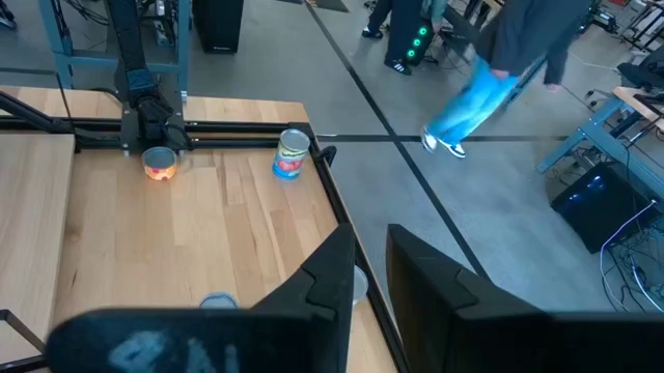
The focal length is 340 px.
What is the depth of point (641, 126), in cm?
254.1
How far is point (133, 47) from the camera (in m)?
0.568
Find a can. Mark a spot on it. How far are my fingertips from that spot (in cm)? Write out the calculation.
Where the fingertips would meet: pixel (364, 241), depth ≈ 10.9 cm
Can: pixel (294, 140), depth ≈ 75.3 cm
Forward = object depth − fingertip depth = 75.3 − 10.9 = 64.4 cm
Right of the fingertips ≈ -9.4 cm
Down from the fingertips ≈ -11.7 cm
Distance = √(forward² + right² + down²) = √(64.4² + (-9.4)² + (-11.7)²) = 66.1 cm
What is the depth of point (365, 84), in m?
2.996
